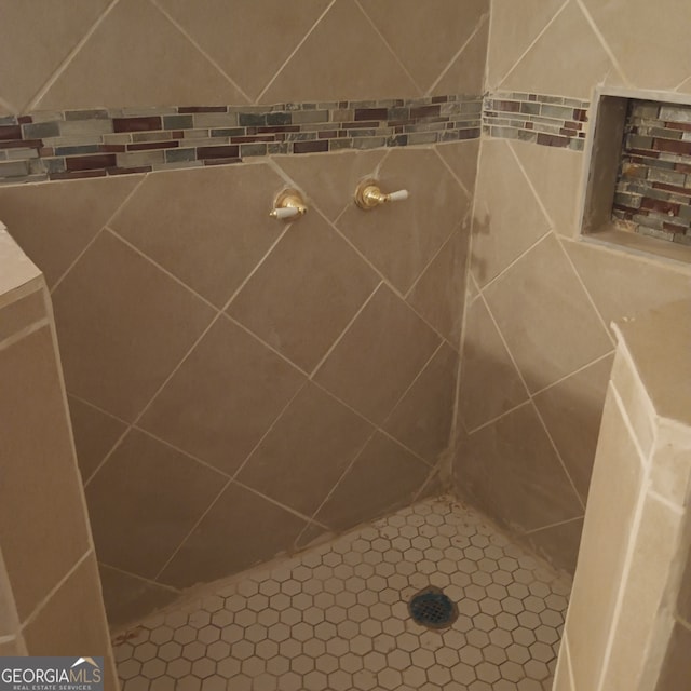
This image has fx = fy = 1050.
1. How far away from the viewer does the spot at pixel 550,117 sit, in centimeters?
The camera sees the spot at pixel 550,117 at a depth of 205.7 cm.
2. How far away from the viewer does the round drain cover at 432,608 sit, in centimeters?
The camera sees the round drain cover at 432,608 at a depth of 222.5 cm.
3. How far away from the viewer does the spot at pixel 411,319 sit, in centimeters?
The camera sees the spot at pixel 411,319 at a depth of 230.0 cm.
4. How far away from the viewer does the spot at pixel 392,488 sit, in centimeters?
The camera sees the spot at pixel 392,488 at a depth of 247.6 cm.
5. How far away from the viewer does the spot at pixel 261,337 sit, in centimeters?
The camera sees the spot at pixel 261,337 at a depth of 208.0 cm.
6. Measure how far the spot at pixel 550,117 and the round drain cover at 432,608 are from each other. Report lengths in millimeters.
From the spot at pixel 550,117 to the round drain cover at 432,608 it is 1042 mm.
